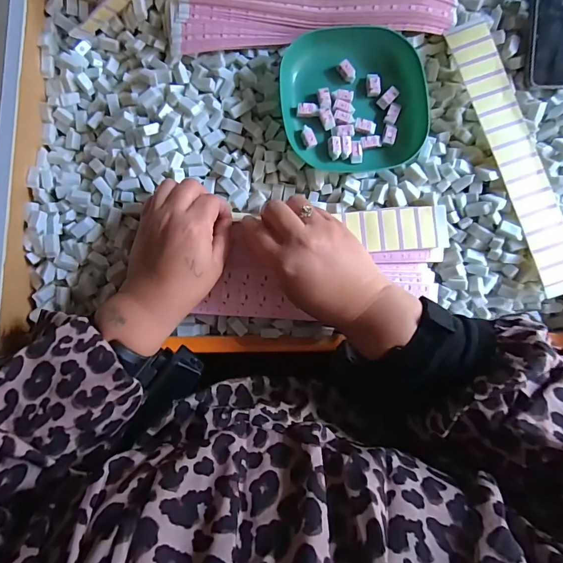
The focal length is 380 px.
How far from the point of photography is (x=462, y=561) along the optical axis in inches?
8.00

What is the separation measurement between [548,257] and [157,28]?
1.433 ft

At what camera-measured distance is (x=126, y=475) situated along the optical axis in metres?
0.232

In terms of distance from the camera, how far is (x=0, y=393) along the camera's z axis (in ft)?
0.808

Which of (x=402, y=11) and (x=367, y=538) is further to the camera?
(x=402, y=11)

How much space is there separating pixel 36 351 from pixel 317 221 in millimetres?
223

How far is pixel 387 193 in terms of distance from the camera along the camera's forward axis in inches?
14.64

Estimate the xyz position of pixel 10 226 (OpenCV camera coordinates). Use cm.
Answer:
(-24.0, -5.0, 31.4)

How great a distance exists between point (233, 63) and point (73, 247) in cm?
24.0

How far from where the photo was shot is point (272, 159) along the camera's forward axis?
37.1 cm

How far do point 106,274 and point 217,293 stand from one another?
10.6cm

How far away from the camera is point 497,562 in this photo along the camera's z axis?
0.633ft

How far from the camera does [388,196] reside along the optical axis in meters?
0.375

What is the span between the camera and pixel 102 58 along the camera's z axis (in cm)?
36.6

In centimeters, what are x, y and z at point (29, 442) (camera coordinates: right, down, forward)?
(-17.0, 10.5, 25.2)

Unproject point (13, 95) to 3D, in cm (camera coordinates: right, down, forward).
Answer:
(-24.4, -17.0, 31.3)

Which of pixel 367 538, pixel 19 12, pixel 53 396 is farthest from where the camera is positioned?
pixel 19 12

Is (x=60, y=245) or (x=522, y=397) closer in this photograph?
(x=522, y=397)

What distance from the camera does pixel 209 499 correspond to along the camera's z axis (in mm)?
215

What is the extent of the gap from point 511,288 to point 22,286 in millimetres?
459

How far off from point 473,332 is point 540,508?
0.108 meters

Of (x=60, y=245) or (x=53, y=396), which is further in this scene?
(x=60, y=245)

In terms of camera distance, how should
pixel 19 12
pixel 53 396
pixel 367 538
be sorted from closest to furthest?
pixel 367 538 < pixel 53 396 < pixel 19 12
